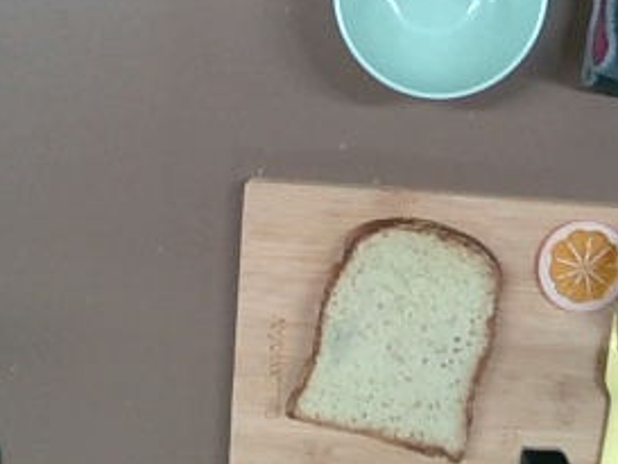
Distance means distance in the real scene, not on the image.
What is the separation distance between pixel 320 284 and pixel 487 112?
152 mm

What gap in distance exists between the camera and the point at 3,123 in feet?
1.856

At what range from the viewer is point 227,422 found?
601 millimetres

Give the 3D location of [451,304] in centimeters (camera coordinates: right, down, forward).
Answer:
(9.0, 4.5, 55.7)

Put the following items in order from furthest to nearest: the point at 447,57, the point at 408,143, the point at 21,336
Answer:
the point at 21,336, the point at 408,143, the point at 447,57

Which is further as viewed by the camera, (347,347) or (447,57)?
(347,347)

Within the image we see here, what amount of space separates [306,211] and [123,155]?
4.90 inches

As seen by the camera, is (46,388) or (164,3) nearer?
(164,3)

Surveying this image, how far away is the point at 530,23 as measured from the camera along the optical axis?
485 mm

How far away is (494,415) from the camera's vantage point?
57.6 centimetres

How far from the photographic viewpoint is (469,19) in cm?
52.0

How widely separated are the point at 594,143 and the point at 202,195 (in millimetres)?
252

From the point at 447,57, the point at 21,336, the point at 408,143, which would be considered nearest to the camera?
the point at 447,57

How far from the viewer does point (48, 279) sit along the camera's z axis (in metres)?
0.587

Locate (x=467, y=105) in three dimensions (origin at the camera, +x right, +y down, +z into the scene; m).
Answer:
(0.100, -0.080, 0.546)

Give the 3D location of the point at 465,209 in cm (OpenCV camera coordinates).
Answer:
(9.8, -1.5, 54.8)

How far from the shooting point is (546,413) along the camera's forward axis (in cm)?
57.3

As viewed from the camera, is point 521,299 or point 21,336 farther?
point 21,336

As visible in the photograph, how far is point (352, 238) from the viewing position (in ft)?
1.819

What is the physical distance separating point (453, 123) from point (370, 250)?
0.096 metres

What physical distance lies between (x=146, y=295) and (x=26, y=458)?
14.4cm

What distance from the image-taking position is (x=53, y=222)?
0.578 metres

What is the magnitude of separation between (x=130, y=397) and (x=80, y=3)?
261 mm
